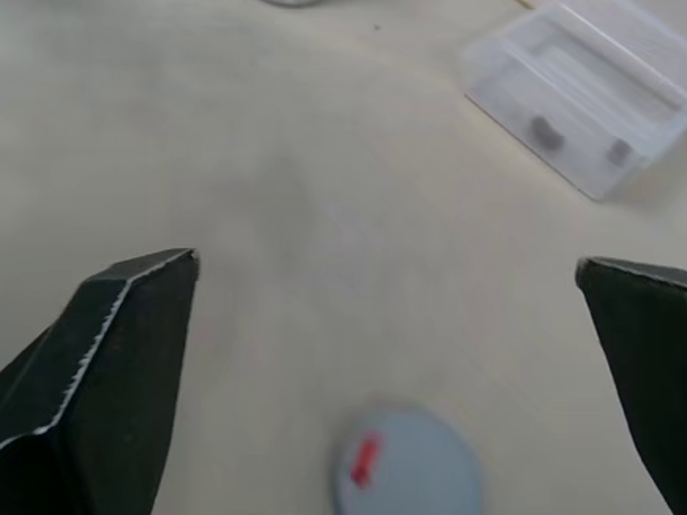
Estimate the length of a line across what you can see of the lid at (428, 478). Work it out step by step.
Physical size ≈ 4.8 cm
Endpoints: (334, 494), (480, 470)
Size in pixels = √((480 − 334)² + (494 − 470)²) = 148 px
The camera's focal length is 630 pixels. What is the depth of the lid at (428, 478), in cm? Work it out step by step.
Depth = focal length × physical size / size in pixels = 630 × 4.8 / 148 = 20.4 cm
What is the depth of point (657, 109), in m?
0.337
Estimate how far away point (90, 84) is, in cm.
26.8
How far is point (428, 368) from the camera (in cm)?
22.2
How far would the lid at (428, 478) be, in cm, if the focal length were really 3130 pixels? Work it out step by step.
Depth = focal length × physical size / size in pixels = 3130 × 4.8 / 148 = 101.5 cm
